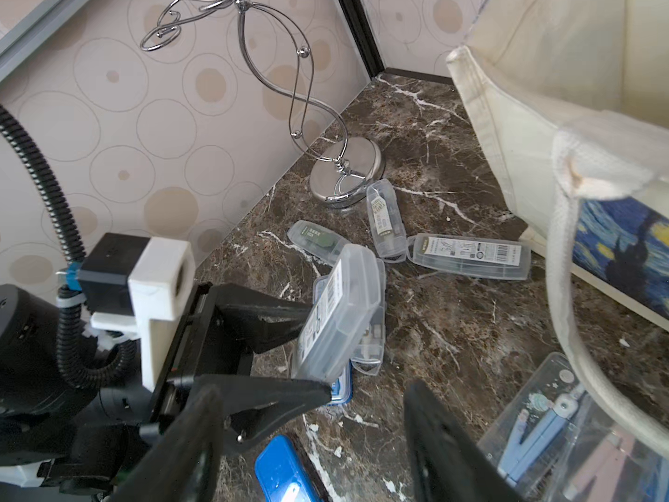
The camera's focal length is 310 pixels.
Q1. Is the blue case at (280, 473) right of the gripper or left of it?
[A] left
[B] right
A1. A

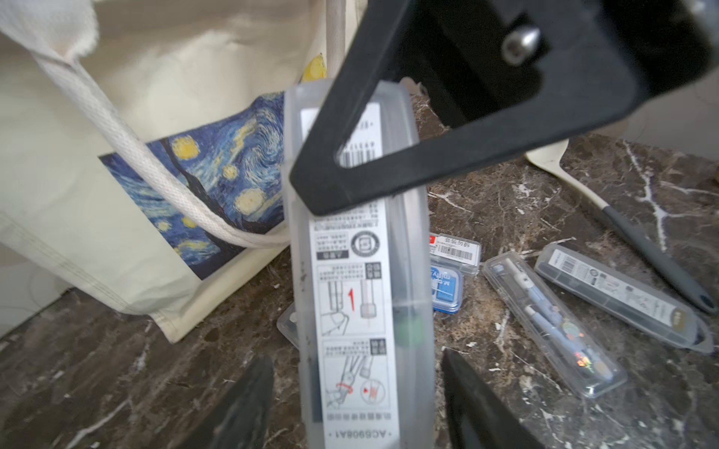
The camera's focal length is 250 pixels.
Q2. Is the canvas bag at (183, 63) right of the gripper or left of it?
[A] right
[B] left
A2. B

